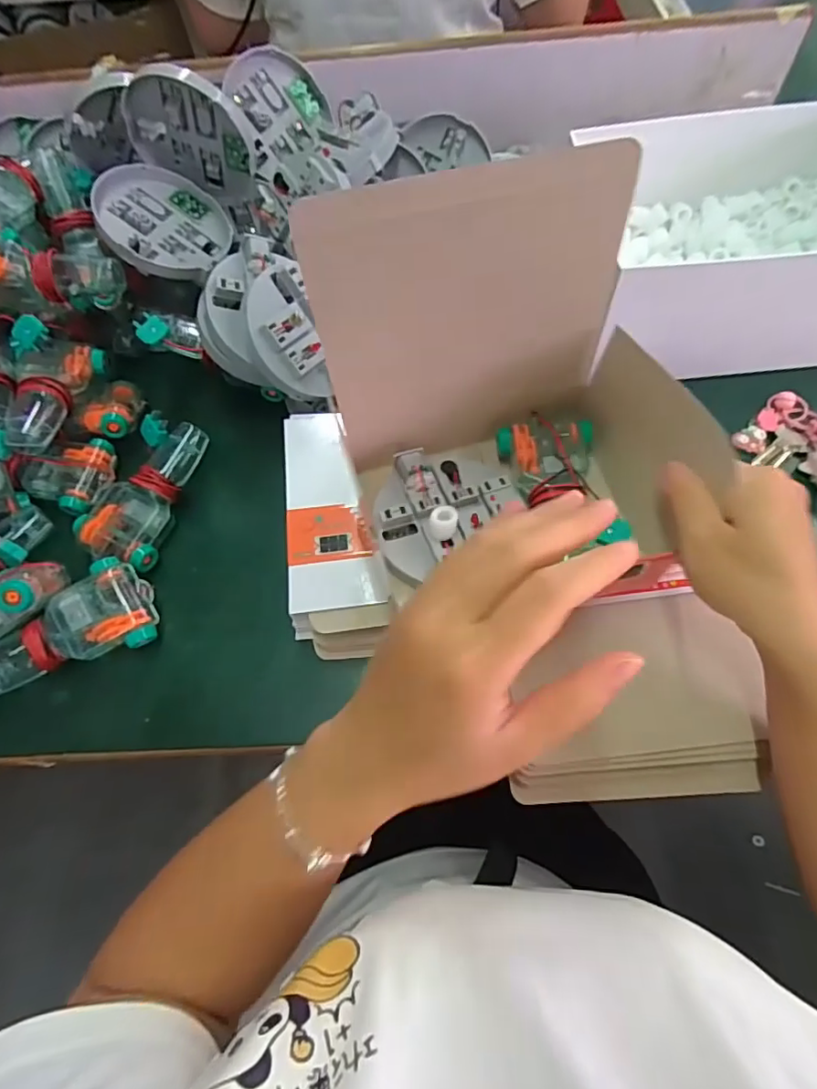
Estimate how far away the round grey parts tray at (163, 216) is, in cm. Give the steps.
Opposite edges: (98, 178), (219, 262)
Physical span ≈ 12.6 cm
Span in pixels = √((219 − 98)² + (262 − 178)²) = 147 px
Focal length ≈ 550 px
Depth = focal length × physical span / span in pixels = 550 × 12.6 / 147 = 47.1 cm
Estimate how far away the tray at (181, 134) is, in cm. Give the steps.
Opposite edges: (122, 96), (255, 168)
Physical span ≈ 12.7 cm
Span in pixels = √((255 − 122)² + (168 − 96)²) = 151 px
Depth = focal length × physical span / span in pixels = 550 × 12.7 / 151 = 46.3 cm
